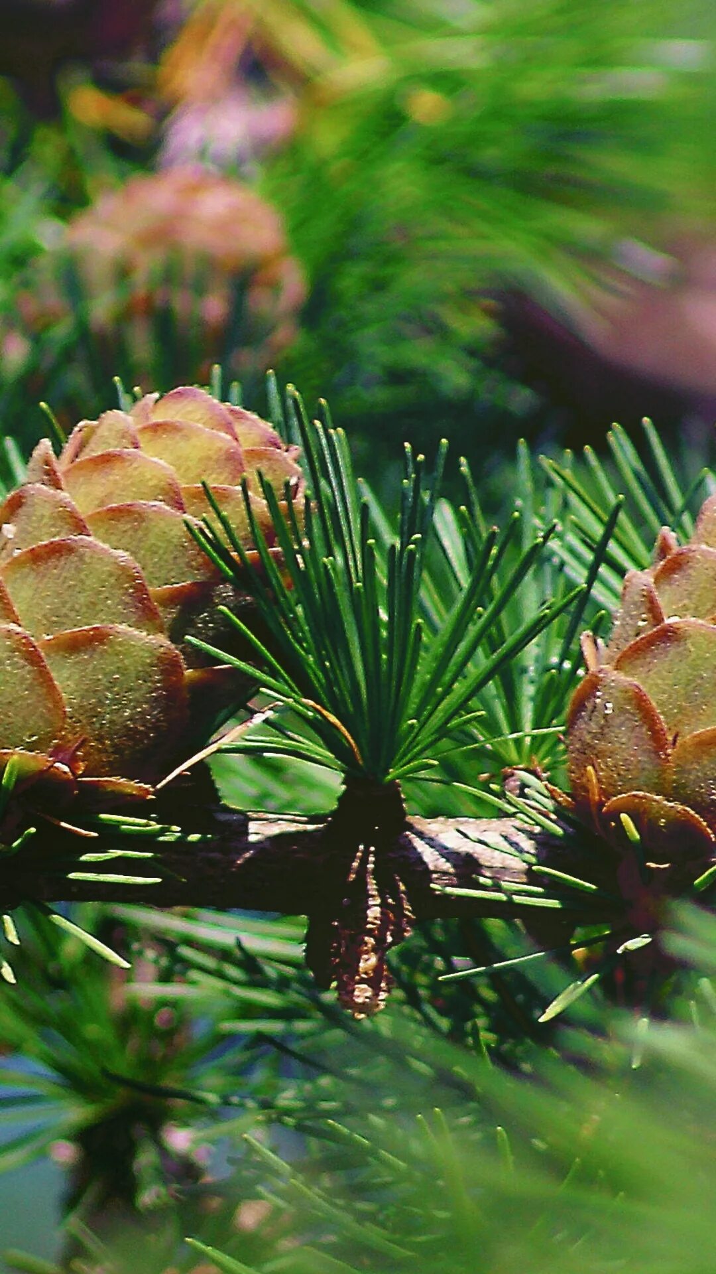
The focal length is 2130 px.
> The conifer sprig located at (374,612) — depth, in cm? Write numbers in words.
fifteen centimetres
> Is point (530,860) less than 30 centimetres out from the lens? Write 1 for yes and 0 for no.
1
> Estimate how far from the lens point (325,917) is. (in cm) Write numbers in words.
fifteen centimetres
